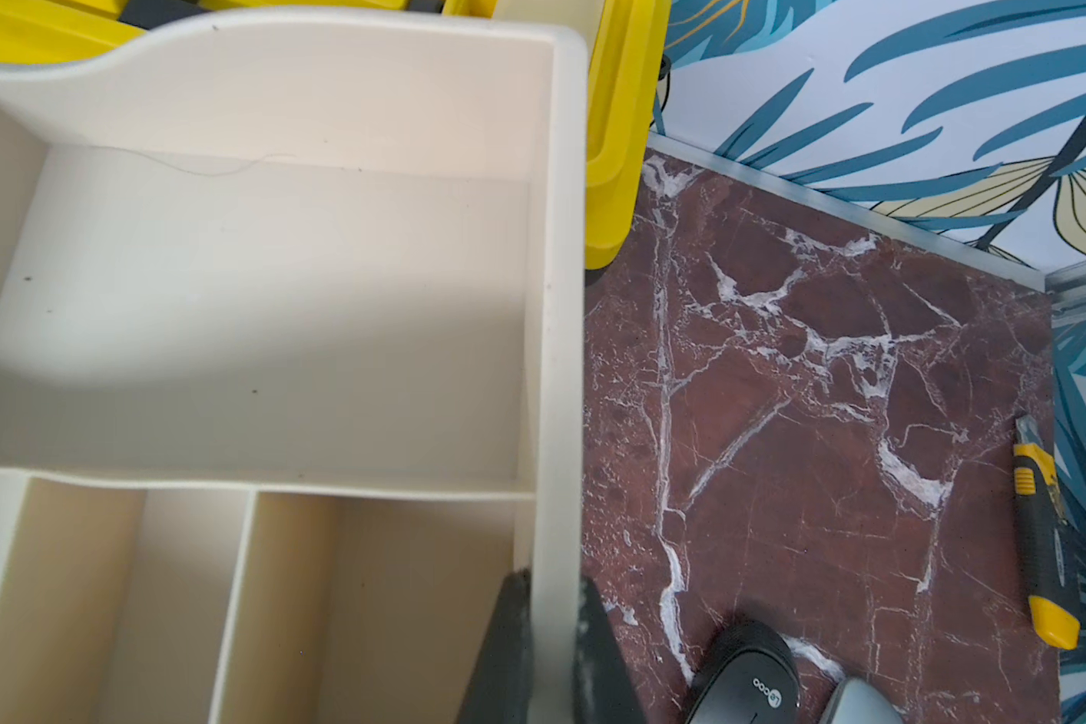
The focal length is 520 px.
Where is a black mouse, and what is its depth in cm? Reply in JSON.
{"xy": [744, 688], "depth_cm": 33.1}
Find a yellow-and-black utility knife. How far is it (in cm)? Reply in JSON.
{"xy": [1046, 557], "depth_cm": 39.3}
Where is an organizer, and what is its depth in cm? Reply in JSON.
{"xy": [201, 397], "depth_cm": 14.2}
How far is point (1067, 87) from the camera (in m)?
0.347
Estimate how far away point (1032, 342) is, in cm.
46.7
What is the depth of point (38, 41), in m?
0.223
